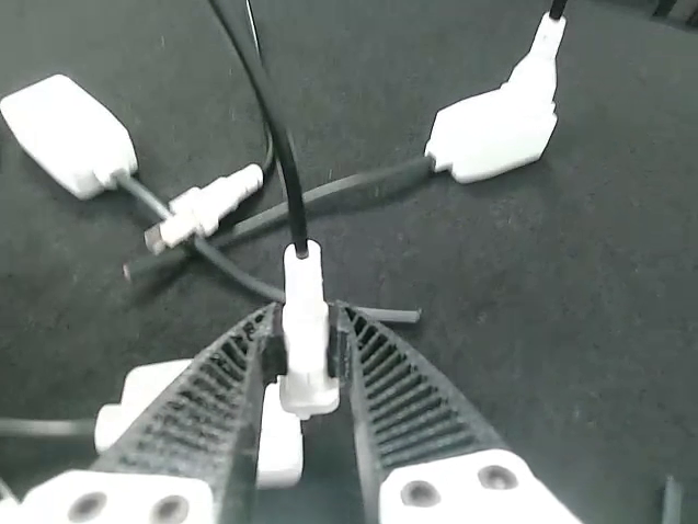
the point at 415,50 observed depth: 10.6 inches.
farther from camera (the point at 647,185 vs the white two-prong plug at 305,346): The point at 647,185.
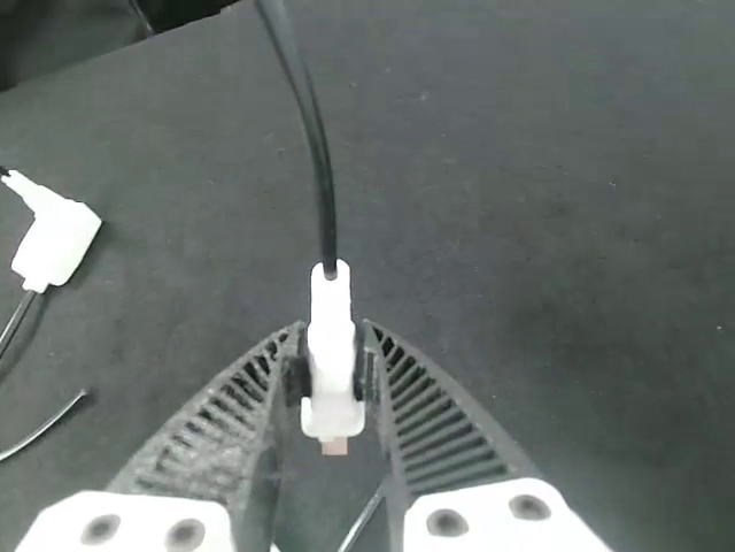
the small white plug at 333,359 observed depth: 4.9 inches.
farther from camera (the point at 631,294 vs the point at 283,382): The point at 631,294.
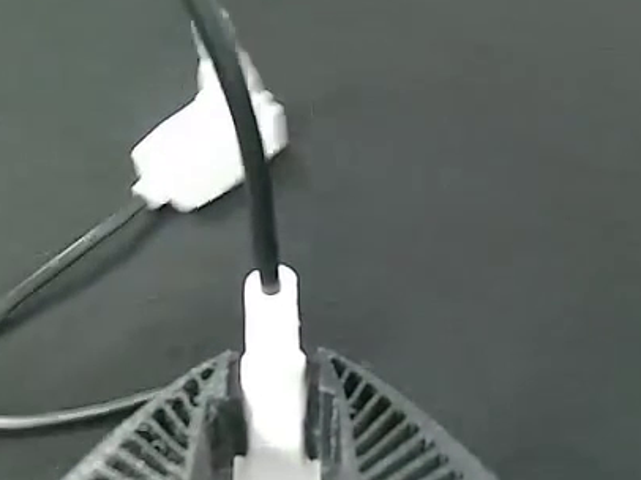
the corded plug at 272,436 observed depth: 4.9 inches.
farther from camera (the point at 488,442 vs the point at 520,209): The point at 520,209.
